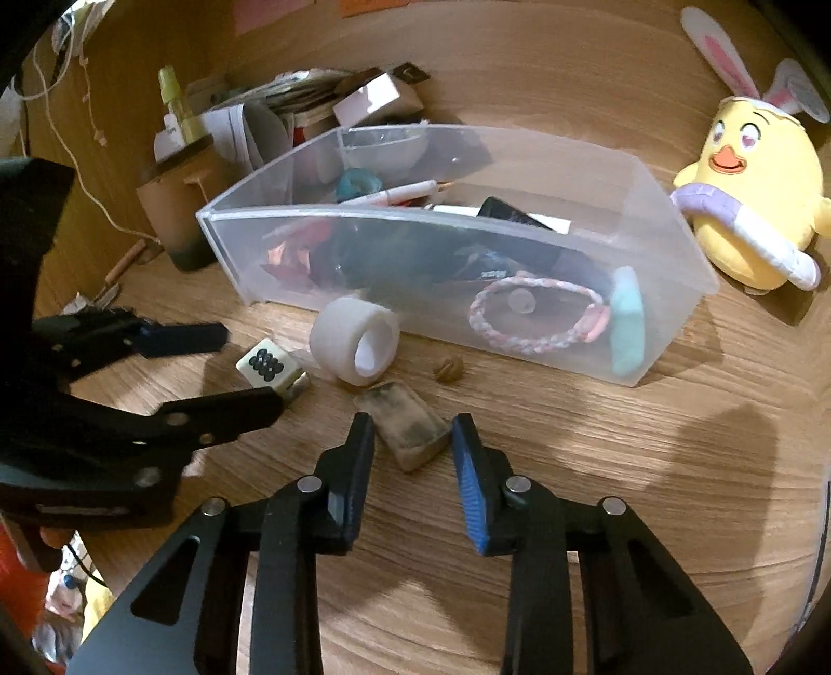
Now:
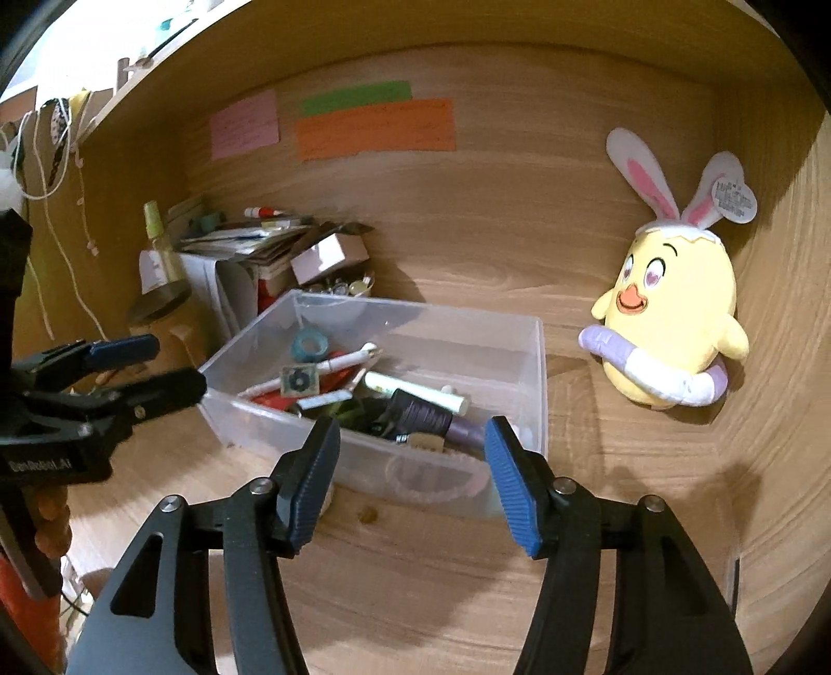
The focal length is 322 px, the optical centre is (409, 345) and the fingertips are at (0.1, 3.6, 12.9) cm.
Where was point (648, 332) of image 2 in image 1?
[751, 192]
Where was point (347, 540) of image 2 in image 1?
[422, 409]
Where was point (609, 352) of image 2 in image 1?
[715, 205]
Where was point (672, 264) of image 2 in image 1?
[765, 131]
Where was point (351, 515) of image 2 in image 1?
[426, 373]
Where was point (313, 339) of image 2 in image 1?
[363, 180]
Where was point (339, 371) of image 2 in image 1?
[399, 203]
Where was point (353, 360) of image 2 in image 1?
[417, 190]
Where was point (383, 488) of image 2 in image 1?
[469, 335]
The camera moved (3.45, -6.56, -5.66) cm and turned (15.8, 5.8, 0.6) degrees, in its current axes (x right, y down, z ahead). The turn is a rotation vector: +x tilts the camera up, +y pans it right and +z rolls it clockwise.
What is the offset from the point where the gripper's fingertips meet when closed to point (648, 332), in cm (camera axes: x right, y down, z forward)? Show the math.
Same point in image 1: (751, 192)
Lens distortion: too large to triangulate
Depth by eye ~ 21.2 cm
Right of the camera ~ 19.8 cm
Down from the camera ~ -1.1 cm
From the fingertips = (right, down, depth) - fingertips = (19.8, -1.1, 21.2) - (0.1, 3.6, 12.9) = (19.7, -4.7, 8.3) cm
Between the fingers? no
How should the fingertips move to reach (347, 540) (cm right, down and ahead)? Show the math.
Same point in image 1: (422, 409)
Lens distortion: too large to triangulate
Depth by eye ~ 18.7 cm
Right of the camera ~ -4.3 cm
Down from the camera ~ 13.3 cm
From the fingertips = (right, down, depth) - fingertips = (-4.3, 13.3, 18.7) - (0.1, 3.6, 12.9) = (-4.4, 9.7, 5.8) cm
Between the fingers? no
